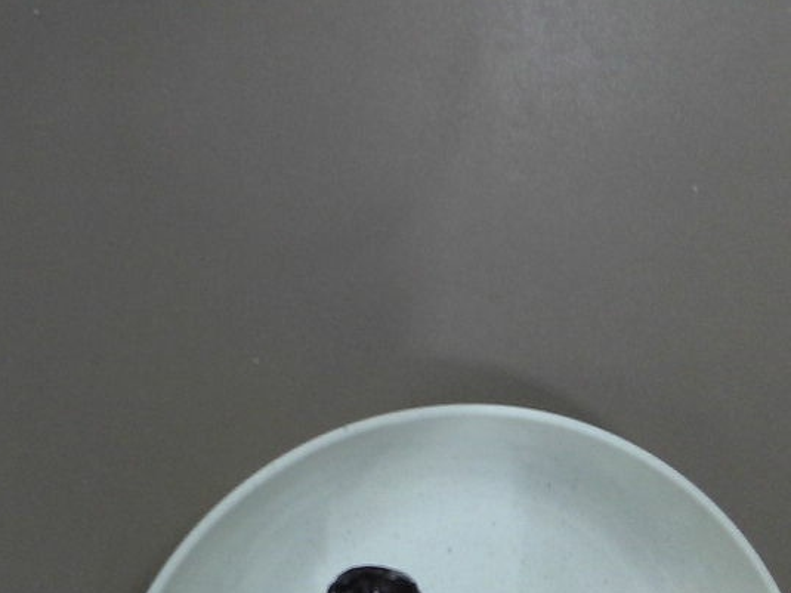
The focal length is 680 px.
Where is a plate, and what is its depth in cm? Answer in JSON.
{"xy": [575, 568], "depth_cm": 21.0}
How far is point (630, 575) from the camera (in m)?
0.208
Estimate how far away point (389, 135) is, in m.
0.224
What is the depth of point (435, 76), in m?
0.226
